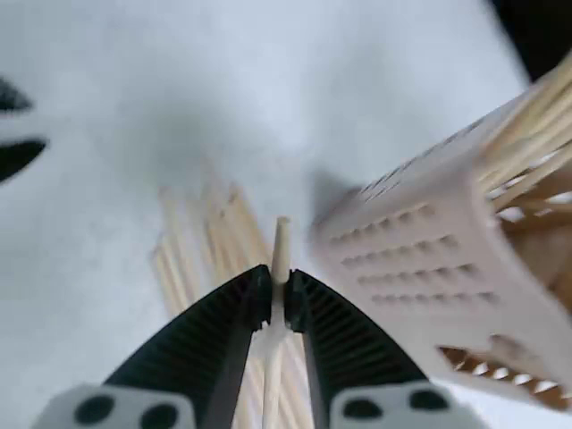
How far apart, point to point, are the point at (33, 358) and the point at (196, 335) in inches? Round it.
7 inches
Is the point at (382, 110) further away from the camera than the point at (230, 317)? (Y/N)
Y
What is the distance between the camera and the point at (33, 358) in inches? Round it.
9 inches
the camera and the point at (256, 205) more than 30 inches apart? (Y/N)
N
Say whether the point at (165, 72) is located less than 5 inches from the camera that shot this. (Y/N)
N
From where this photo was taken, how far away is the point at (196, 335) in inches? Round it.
4 inches
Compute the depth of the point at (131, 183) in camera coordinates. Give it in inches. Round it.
10 inches
